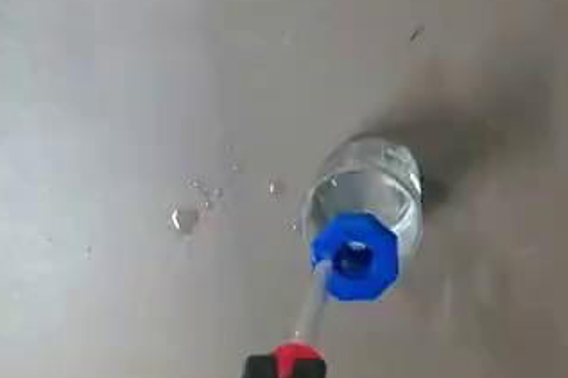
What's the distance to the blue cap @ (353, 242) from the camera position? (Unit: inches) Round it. Its depth is about 11 inches.
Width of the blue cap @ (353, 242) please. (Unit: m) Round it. My estimate is 0.03 metres.
